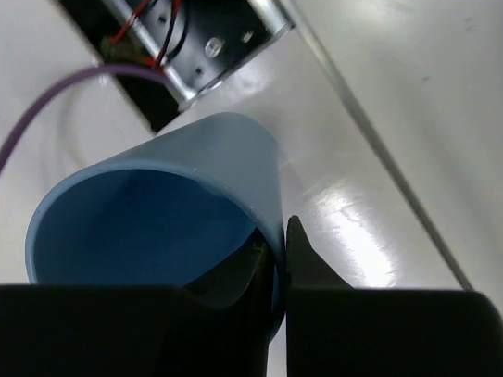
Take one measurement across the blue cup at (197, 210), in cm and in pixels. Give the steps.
Physical size ≈ 7.1 cm
Edge pixels: (60, 183), (282, 228)
Apparent size = √((282 − 60)² + (228 − 183)²) = 227 px
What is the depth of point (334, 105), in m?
0.247
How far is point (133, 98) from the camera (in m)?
0.263
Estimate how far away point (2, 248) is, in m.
0.316
